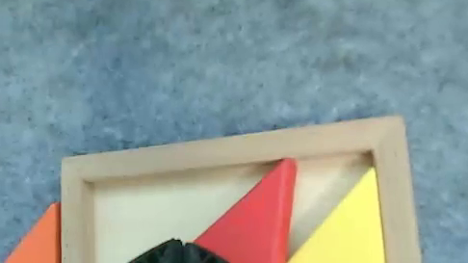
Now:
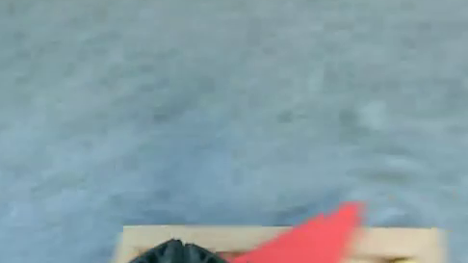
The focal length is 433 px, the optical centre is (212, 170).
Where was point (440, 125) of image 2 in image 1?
out of view
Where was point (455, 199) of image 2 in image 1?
[412, 79]
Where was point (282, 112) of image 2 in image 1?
[213, 7]
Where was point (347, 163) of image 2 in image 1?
[292, 57]
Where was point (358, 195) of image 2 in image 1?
[308, 91]
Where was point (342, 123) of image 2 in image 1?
[281, 11]
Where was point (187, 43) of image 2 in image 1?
out of view
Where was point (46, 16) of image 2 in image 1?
out of view
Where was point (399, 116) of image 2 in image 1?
out of view
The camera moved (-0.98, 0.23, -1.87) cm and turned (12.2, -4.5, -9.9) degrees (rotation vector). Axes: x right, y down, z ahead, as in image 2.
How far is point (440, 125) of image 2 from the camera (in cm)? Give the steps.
Same point in image 1: out of view, so can't triangulate
Estimated depth ≈ 16.7 cm
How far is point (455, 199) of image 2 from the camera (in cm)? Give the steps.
Same point in image 1: (412, 79)
Lens distortion: small
Corrected for the turn = (412, 79) rotated by (-12.2, 4.5, 9.9) degrees = (457, 210)
Shift in y = 210 − 199 = 11 px
Pixels from centre = 210 − 170 = 40 px
Depth = (focal length × move down − pixels from centre × move ahead) / shift = (433 × 0.23 − 40 × (-1.87)) / 11 = (99.59 − (-74.8)) / 11 = 174.39 / 11 = 15.9 cm
